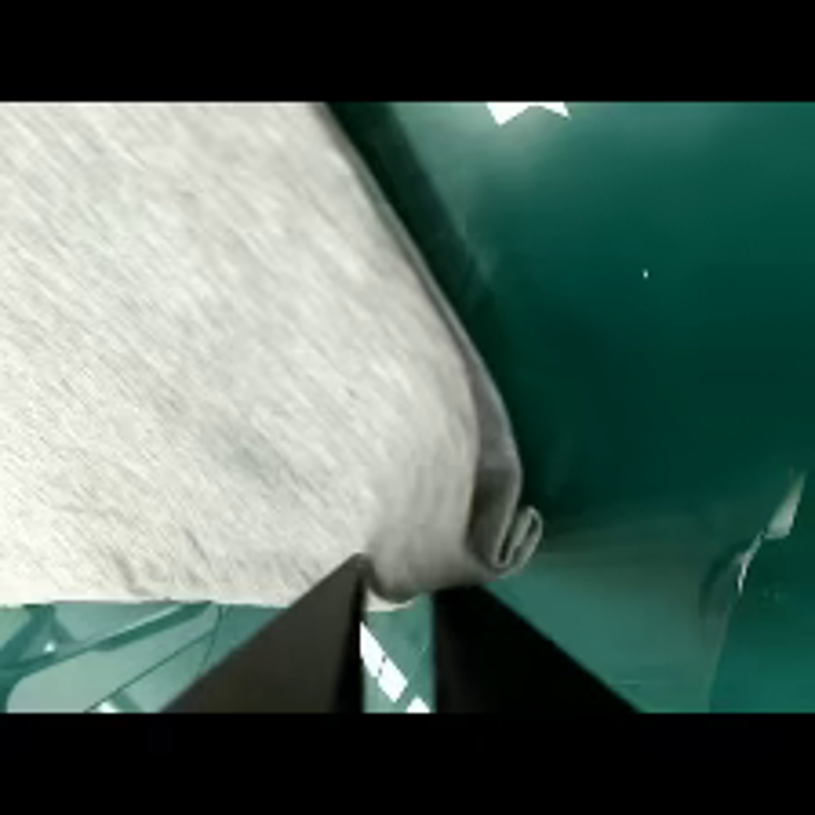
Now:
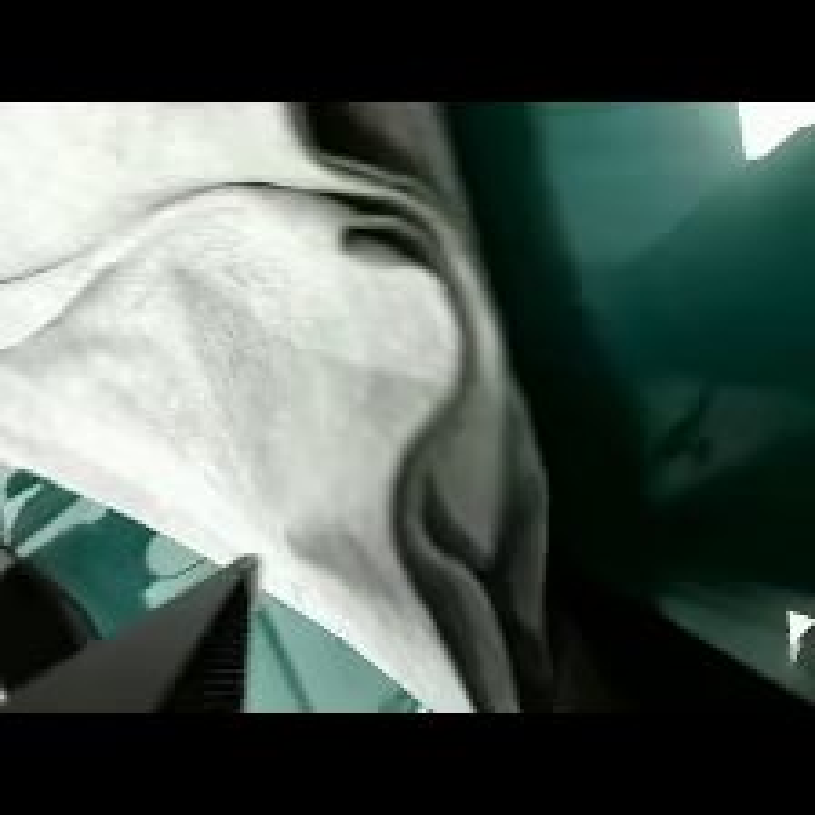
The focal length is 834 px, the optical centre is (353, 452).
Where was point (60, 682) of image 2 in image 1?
on the gripper
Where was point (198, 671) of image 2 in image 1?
on the gripper
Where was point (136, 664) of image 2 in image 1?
on the gripper
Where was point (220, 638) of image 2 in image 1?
on the gripper
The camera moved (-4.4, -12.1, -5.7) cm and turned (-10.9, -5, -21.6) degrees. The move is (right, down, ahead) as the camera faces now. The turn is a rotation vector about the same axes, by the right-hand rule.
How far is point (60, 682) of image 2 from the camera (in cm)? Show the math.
Match in image 1: it moves with the camera, so can't triangulate
Depth by eye ≈ 11.3 cm
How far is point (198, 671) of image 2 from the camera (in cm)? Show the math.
Match in image 1: it moves with the camera, so can't triangulate
Depth by eye ≈ 13.1 cm
